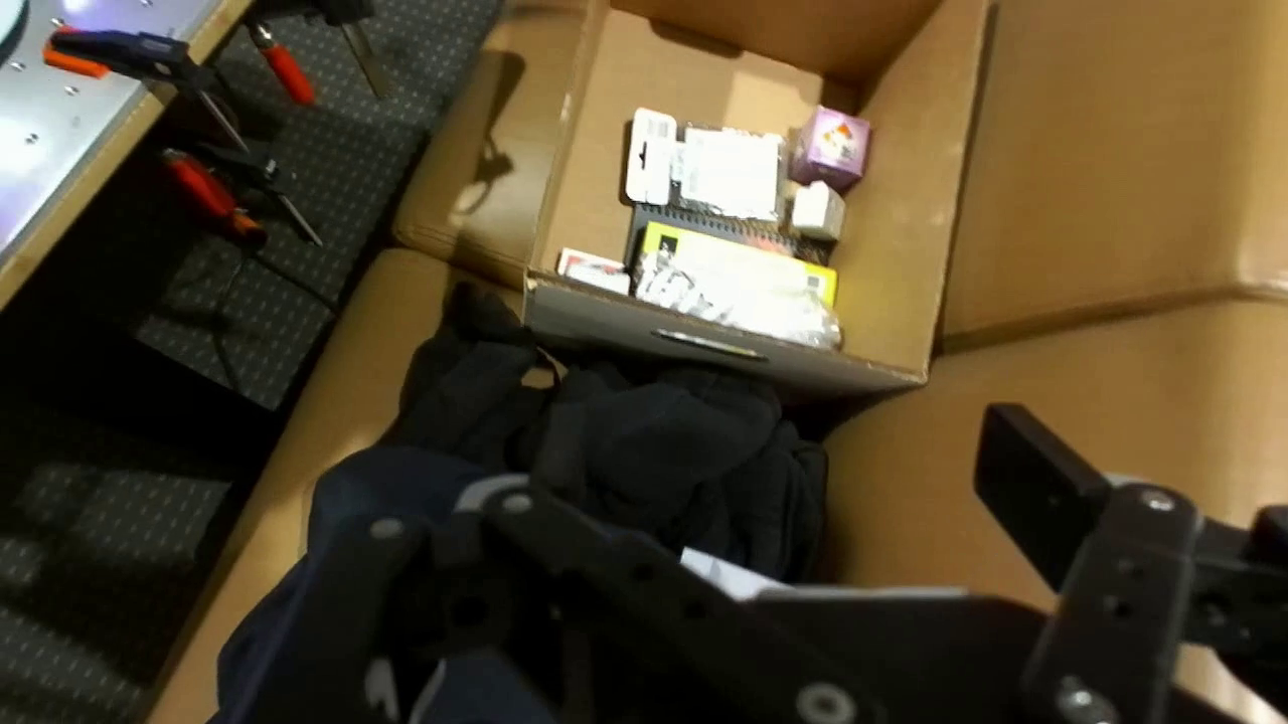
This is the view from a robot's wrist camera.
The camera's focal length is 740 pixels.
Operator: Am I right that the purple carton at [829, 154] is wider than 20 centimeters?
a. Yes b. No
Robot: b. No
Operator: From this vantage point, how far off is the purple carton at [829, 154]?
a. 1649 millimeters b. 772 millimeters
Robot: b. 772 millimeters
